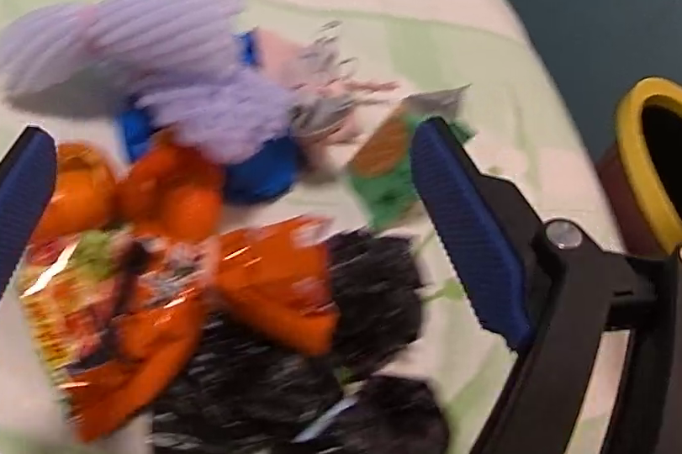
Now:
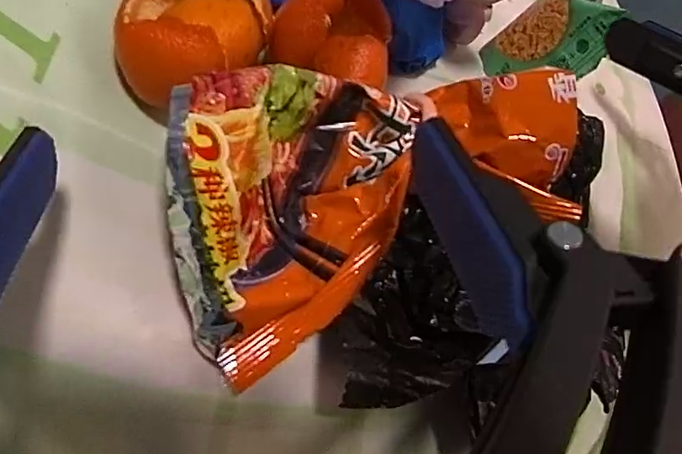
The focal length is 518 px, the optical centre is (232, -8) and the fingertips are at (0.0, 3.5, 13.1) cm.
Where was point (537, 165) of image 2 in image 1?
[298, 294]
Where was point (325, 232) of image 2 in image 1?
[130, 341]
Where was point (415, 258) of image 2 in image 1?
[230, 356]
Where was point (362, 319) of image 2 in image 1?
[181, 400]
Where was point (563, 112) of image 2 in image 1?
[303, 257]
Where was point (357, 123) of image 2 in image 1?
[154, 265]
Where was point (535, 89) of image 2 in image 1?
[279, 240]
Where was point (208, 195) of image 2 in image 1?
[39, 317]
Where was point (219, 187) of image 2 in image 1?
[48, 312]
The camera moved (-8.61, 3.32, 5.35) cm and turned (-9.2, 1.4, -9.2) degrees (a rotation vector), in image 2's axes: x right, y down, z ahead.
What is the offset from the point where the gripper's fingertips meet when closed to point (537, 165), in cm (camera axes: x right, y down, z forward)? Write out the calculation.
In image 1: (298, 294)
Lens distortion: too large to triangulate
Depth ≈ 12.4 cm
Right of the camera ≈ 8.8 cm
Down from the camera ≈ 5.0 cm
From the fingertips = (right, down, depth) − fingertips = (8.8, 5.0, 12.4) − (0.0, 3.5, 13.1) = (8.8, 1.5, -0.7) cm
Would the fingertips close on that exact spot? no
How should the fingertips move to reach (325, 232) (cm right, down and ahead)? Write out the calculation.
In image 1: (130, 341)
Lens distortion: too large to triangulate
Depth ≈ 12.3 cm
Right of the camera ≈ 2.4 cm
Down from the camera ≈ 6.2 cm
From the fingertips = (right, down, depth) − fingertips = (2.4, 6.2, 12.3) − (0.0, 3.5, 13.1) = (2.4, 2.7, -0.8) cm
Would the fingertips close on that exact spot? no
